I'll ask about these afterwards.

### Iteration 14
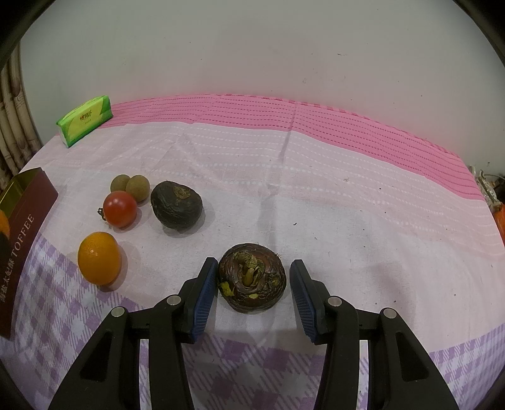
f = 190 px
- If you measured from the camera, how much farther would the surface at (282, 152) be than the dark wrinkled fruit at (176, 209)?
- Around 86 mm
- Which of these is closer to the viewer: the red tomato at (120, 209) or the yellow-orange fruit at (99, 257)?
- The yellow-orange fruit
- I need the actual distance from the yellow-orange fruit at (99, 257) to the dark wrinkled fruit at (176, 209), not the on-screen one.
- Around 64 mm

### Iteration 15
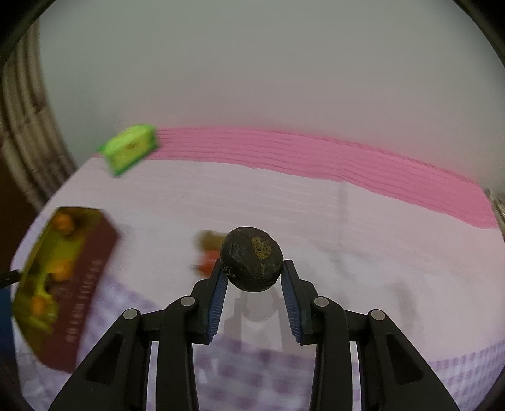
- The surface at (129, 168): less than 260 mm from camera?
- No
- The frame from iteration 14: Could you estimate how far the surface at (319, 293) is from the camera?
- Around 85 mm
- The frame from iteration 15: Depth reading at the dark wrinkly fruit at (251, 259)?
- Around 106 mm
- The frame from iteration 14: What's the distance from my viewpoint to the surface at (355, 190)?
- Around 178 mm
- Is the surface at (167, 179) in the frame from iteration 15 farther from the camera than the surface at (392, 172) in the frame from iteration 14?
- Yes
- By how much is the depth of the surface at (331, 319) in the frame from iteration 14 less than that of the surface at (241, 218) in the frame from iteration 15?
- 175 mm
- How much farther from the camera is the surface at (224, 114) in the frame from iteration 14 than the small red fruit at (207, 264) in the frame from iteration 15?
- 107 mm
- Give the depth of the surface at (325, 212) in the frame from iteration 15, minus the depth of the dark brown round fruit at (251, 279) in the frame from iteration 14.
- 143 mm
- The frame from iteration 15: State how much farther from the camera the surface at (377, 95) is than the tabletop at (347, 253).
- Around 70 mm
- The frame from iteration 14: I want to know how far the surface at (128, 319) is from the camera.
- Around 61 mm
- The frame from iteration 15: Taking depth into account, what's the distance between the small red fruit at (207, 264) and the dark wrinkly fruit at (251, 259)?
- Around 85 mm
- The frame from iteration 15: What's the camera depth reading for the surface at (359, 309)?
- Around 154 mm
